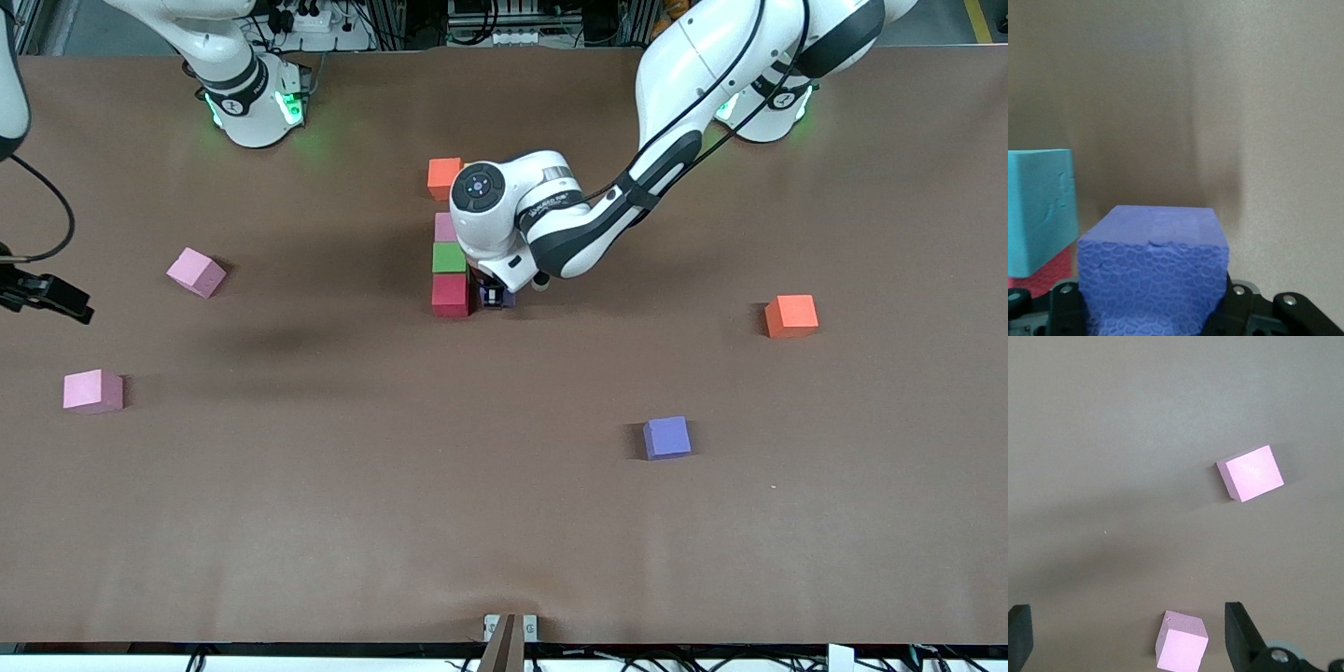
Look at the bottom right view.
Along the line the hand is pointing, how far ahead of the fingertips does the pink block @ (1183,643) lie? About 276 millimeters
To line the tool tip up with the pink block @ (1183,643), do you move up or down in the image? Down
How far should the hand move laterally to line up with the pink block @ (1183,643)? Right by 59 millimeters
